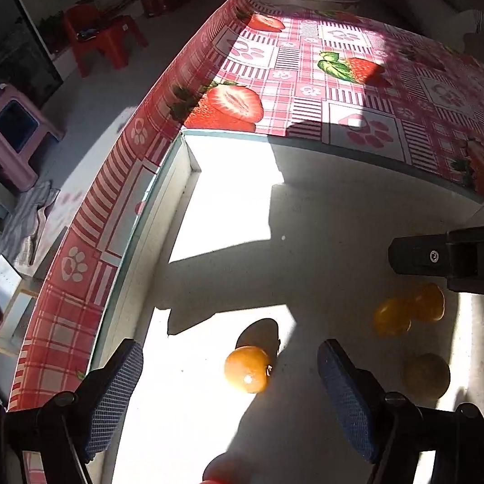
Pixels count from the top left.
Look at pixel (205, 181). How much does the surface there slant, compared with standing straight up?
~89 degrees

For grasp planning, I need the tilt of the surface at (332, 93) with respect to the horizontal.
~0 degrees

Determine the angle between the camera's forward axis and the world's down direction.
~27 degrees

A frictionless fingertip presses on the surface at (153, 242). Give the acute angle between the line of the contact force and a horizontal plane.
~1 degree

